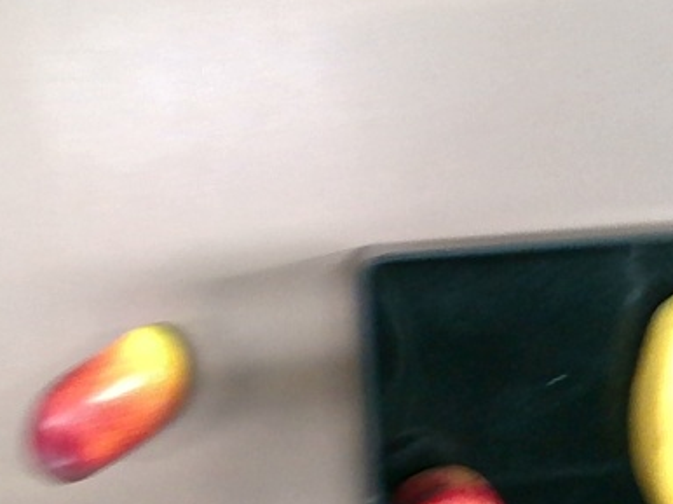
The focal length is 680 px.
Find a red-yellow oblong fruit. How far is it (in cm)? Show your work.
Position in the image: (110, 400)
Edges: (83, 361), (141, 444)
Size in the image = √((141 - 83)² + (444 - 361)²) = 101 px
True size ≈ 6.2 cm
Distance from the camera = focal length × true size / size in the image = 680 × 6.2 / 101 = 41.7 cm
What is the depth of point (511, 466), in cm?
47.4
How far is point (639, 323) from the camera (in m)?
0.450
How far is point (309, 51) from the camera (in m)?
0.417
